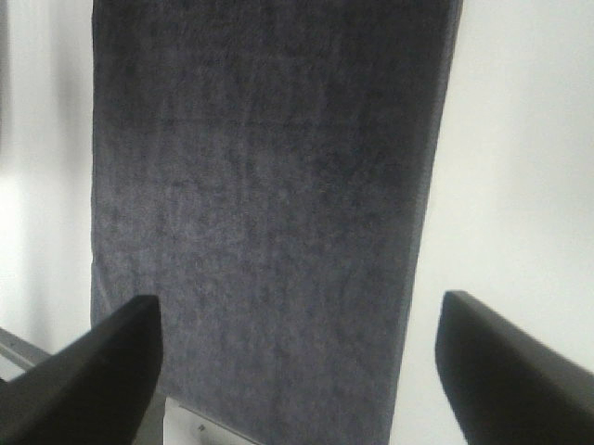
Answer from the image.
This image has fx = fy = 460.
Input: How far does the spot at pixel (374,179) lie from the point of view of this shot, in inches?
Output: It's 11.8 in away.
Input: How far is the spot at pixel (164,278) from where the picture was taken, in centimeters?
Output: Its depth is about 40.3 cm.
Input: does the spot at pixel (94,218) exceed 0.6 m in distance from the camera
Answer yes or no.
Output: No.
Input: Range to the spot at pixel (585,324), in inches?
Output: The spot at pixel (585,324) sits about 10.1 in away.
